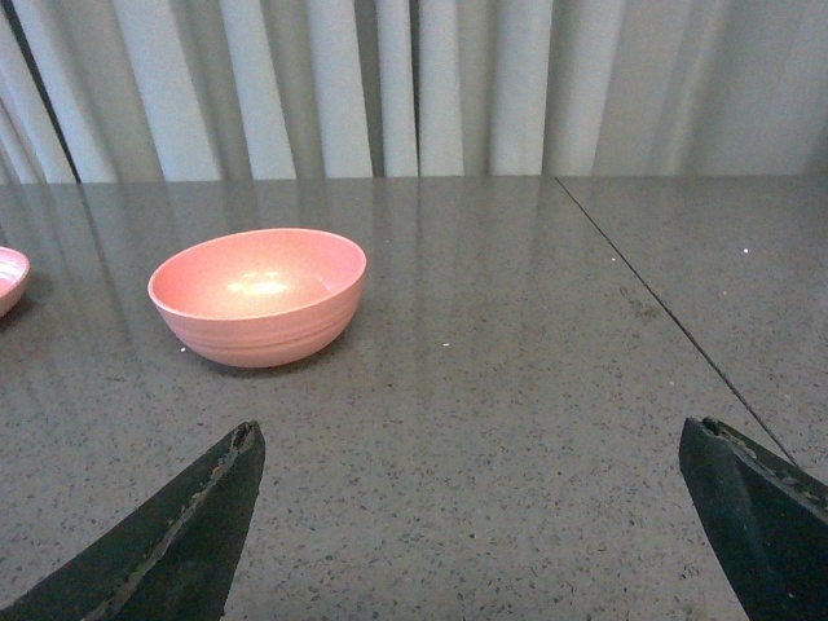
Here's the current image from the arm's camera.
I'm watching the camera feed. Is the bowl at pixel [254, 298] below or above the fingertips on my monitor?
Above
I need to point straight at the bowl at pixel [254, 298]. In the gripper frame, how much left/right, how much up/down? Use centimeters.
13.0 cm left, then 11.3 cm down
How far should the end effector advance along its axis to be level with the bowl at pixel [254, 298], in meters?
About 0.267 m
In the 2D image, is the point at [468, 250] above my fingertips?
Yes
